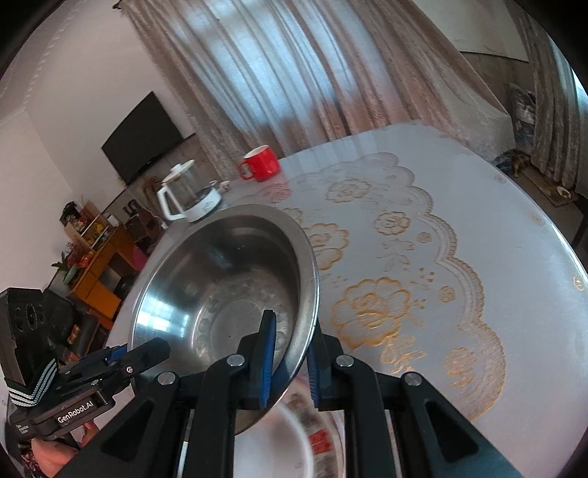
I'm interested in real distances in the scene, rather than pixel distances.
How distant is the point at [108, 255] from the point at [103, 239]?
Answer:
302 millimeters.
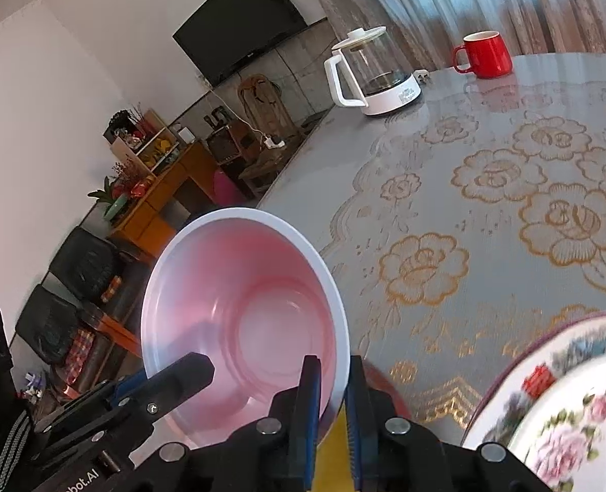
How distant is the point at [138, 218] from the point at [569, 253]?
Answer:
2771 millimeters.
